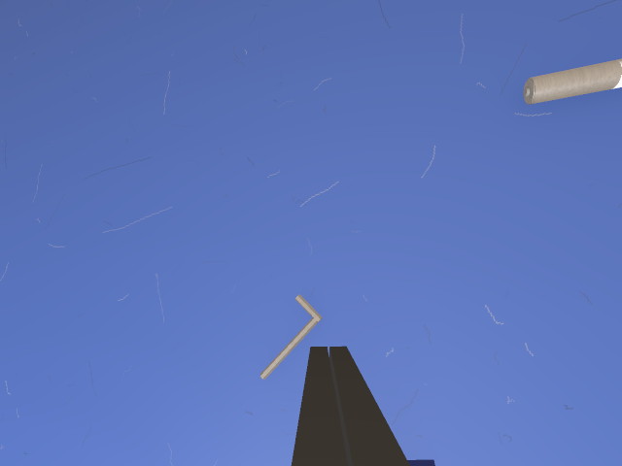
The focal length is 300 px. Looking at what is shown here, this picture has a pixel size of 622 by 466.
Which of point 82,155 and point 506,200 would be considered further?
point 82,155

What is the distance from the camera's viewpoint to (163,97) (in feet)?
0.607

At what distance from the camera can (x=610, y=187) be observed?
0.118 metres

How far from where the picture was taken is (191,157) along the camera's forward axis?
0.172m

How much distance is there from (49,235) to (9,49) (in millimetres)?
164

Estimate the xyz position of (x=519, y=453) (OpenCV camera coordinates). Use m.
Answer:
(0.078, 0.082, 0.112)

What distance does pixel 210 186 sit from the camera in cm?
16.6

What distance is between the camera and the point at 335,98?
0.155 meters

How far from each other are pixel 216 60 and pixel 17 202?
16.6cm

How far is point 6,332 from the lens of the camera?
0.187 m

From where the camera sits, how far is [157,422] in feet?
0.496

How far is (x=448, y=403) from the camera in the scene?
12.0cm

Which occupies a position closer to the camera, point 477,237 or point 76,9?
point 477,237

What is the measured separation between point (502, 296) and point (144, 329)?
0.570ft

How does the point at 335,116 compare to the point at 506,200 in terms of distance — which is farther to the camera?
the point at 335,116

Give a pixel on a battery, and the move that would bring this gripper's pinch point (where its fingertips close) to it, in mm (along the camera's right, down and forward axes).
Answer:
(573, 82), offset (97, -112, -2)

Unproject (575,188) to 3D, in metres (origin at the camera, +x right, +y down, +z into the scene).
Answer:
(0.106, -0.018, 0.121)

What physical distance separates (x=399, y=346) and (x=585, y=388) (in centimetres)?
6.6

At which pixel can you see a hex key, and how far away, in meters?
(296, 339), 0.137 meters
